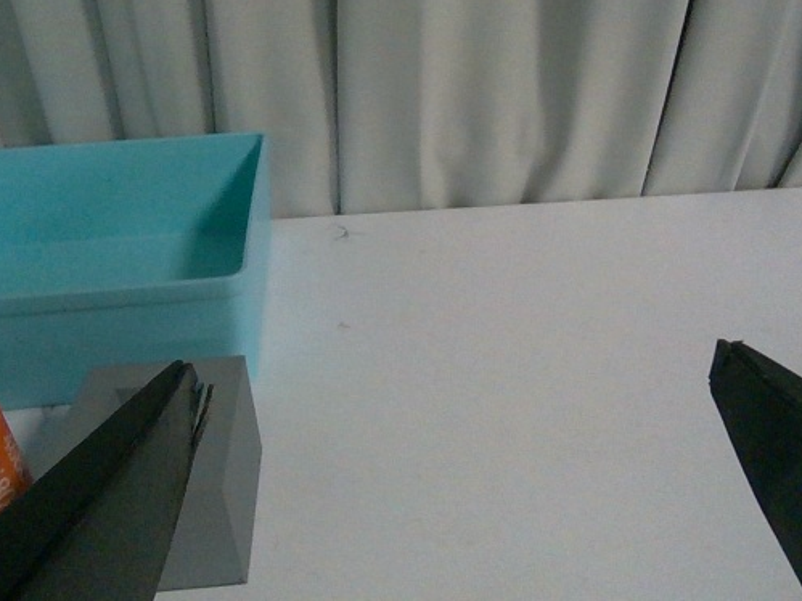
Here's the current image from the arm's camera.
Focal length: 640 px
> For alignment with the rectangular-recess cube @ x=224, y=489, what lateral step should the arm take?
3.1 inches left
> How far is it, along the gripper's heading, from the fingertips to the rectangular-recess cube @ x=224, y=489?
4.7 inches
> Vertical offset of the rectangular-recess cube @ x=224, y=489 w.r.t. gripper axis, gripper frame.
7.3 inches down
